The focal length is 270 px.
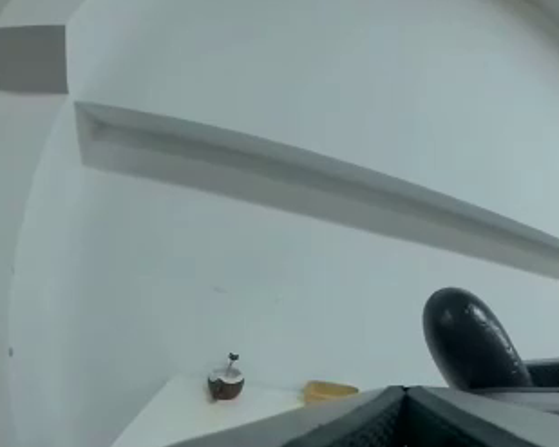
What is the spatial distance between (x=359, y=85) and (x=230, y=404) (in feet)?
3.568

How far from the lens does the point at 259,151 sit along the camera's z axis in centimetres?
96.6

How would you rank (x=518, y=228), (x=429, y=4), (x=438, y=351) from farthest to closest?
(x=429, y=4) → (x=518, y=228) → (x=438, y=351)

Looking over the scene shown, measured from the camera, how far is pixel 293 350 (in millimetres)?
895

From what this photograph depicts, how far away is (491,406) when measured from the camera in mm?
58

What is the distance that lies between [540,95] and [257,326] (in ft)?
5.809

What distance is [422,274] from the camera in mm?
932

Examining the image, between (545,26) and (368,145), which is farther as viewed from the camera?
(545,26)

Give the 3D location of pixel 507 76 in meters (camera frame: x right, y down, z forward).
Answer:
(1.034, -0.796, 0.960)

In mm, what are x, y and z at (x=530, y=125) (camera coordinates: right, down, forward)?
(1143, -535, 910)

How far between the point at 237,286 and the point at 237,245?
13.6cm

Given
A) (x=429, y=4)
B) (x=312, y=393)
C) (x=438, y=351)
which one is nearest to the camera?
(x=438, y=351)

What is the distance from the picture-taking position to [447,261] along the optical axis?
0.939 meters

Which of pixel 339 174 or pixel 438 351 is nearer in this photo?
pixel 438 351

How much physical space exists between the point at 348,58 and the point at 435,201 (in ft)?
2.072

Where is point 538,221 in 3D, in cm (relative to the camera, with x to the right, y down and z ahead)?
(108.0, -3.7, 81.4)

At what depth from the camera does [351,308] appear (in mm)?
915

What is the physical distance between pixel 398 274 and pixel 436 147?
50.2 cm

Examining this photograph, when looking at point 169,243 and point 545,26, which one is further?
point 545,26

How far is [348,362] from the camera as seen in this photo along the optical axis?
0.880 m

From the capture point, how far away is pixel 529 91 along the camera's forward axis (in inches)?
37.54

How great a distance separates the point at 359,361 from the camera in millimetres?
880

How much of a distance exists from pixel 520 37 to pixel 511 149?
903mm
